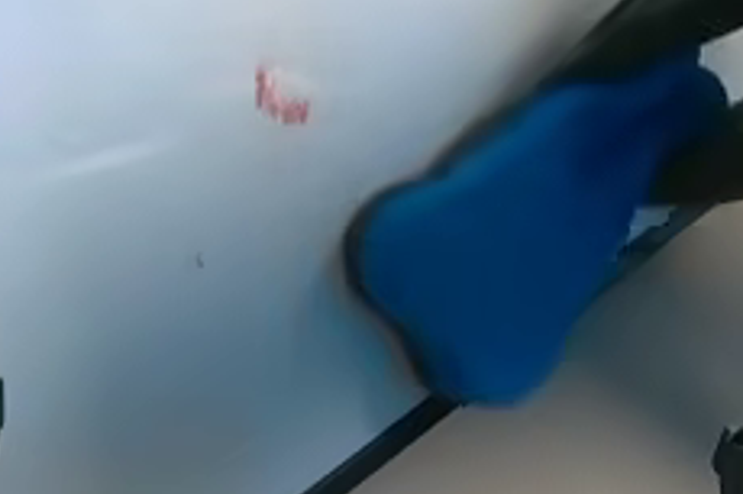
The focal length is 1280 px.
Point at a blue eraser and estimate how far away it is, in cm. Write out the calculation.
Position in the image: (482, 259)
Edges: (410, 359), (597, 80)
Size in the image = sqrt((597 - 410)^2 + (359 - 80)^2) = 336 px
Real size ≈ 5.8 cm
Distance from the camera = focal length * real size / size in the image = 1280 * 5.8 / 336 = 22.1 cm
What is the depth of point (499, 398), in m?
0.228
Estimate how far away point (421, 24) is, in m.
0.212
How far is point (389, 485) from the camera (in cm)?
23.2
